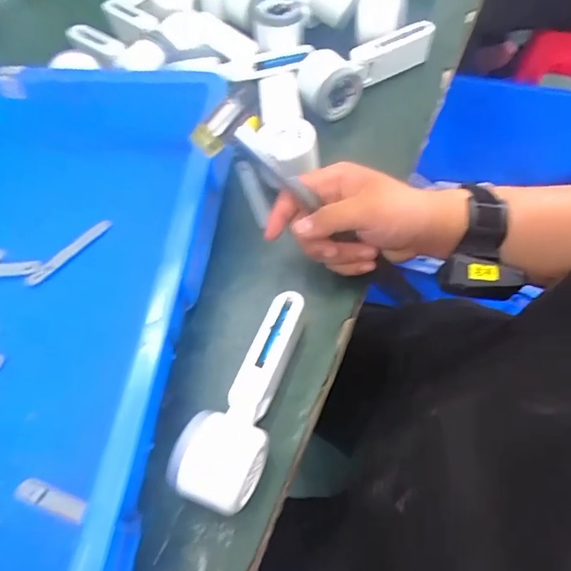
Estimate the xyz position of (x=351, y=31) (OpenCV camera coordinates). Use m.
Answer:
(0.083, -0.319, 0.573)

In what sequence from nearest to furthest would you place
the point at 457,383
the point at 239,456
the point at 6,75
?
1. the point at 239,456
2. the point at 457,383
3. the point at 6,75

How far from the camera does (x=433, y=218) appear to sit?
382mm

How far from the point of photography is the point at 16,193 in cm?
51.3

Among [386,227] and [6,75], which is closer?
[386,227]

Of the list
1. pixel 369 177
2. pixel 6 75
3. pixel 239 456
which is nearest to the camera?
pixel 239 456

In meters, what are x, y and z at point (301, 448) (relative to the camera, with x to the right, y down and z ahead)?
(0.013, 0.133, 0.371)

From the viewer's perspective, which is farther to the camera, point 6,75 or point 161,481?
point 6,75

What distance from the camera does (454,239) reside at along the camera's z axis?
397 mm

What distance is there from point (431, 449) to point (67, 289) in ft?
1.167

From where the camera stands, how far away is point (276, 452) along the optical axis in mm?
374

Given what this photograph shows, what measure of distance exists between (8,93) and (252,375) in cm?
39.1

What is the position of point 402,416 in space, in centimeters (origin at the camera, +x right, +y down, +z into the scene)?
(10.8, 12.1, 42.2)

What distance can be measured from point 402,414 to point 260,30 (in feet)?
1.517

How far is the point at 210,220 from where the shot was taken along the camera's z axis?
1.492ft

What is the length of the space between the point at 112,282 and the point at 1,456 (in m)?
0.175

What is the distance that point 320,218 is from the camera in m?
0.365

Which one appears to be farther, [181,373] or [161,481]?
[181,373]

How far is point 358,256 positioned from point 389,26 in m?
0.350

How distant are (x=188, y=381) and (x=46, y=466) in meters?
0.128

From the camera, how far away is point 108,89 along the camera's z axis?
45.0 centimetres

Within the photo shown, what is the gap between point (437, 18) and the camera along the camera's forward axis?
62.2 centimetres

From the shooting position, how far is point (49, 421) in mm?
390
